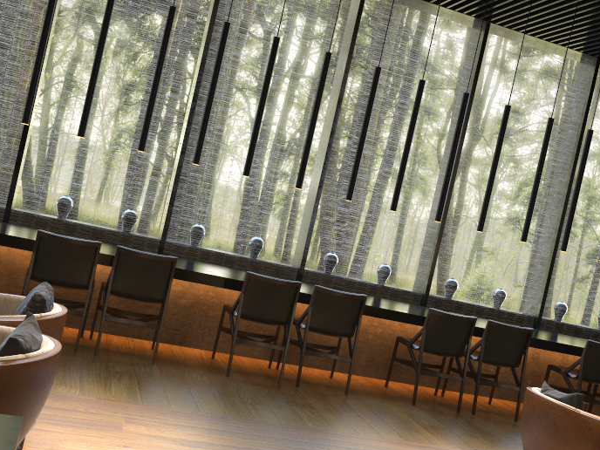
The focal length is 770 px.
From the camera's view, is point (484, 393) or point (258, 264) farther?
point (258, 264)

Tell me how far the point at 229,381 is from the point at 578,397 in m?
2.56

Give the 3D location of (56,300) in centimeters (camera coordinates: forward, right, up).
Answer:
(609, -191, -59)

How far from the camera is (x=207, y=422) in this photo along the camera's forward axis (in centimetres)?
467

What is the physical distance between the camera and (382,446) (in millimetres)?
5000

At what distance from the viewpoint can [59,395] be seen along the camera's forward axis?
4562 millimetres

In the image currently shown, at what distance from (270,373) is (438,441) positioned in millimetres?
1626

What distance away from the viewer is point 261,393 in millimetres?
5691

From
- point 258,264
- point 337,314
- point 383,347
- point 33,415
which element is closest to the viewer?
point 33,415

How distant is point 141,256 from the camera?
19.1 feet

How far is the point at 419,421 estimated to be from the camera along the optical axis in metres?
5.92

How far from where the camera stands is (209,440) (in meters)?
4.33

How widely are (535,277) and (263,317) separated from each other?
13.9 ft

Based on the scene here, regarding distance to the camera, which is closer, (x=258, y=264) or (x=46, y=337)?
(x=46, y=337)

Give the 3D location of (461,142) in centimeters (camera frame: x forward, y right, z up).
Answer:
(865, 182, 93)

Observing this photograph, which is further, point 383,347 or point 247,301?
point 383,347

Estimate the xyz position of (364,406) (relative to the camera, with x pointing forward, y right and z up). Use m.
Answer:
(6.01, 0.51, -1.42)

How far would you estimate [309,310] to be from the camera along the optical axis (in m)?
6.26

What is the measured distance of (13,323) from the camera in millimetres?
3600

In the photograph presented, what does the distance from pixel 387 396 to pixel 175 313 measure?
1.97 metres

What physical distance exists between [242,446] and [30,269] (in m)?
2.29

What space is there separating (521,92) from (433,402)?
157 inches

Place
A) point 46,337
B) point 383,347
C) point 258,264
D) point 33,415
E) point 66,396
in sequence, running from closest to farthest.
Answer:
point 33,415
point 46,337
point 66,396
point 383,347
point 258,264
